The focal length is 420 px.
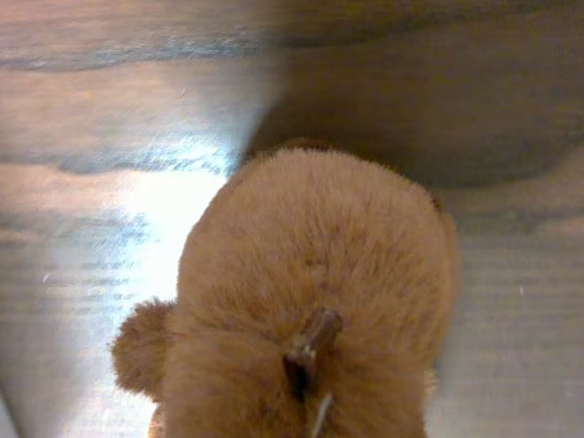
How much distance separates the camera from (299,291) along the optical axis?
0.073m

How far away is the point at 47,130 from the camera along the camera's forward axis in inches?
4.21

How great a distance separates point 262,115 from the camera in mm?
101

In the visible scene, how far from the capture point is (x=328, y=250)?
0.075 metres

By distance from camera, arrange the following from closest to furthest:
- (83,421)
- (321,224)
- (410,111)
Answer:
(321,224) → (410,111) → (83,421)

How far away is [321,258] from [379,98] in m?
0.044

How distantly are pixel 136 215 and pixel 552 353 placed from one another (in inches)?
5.05

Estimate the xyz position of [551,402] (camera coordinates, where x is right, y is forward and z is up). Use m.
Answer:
(0.083, 0.133, -0.059)

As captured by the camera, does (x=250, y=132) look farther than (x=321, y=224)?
Yes

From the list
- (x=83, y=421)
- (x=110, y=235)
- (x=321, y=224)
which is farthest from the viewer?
(x=83, y=421)

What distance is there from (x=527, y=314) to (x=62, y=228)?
13.5 cm

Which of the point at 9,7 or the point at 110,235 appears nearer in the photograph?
the point at 9,7

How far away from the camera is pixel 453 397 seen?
135 millimetres

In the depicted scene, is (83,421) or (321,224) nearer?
(321,224)

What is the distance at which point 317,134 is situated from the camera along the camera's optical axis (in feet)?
0.334

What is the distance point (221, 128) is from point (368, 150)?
3.7cm

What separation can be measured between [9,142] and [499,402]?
0.537 feet

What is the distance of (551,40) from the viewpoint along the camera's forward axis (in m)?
0.089

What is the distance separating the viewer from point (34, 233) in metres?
0.121

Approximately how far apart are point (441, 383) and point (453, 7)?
0.354 feet

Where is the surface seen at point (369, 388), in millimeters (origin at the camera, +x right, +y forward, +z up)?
(12, 65, -26)

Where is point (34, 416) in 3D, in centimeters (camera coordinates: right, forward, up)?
(-9.5, 15.5, -7.3)

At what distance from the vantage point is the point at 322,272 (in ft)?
0.243
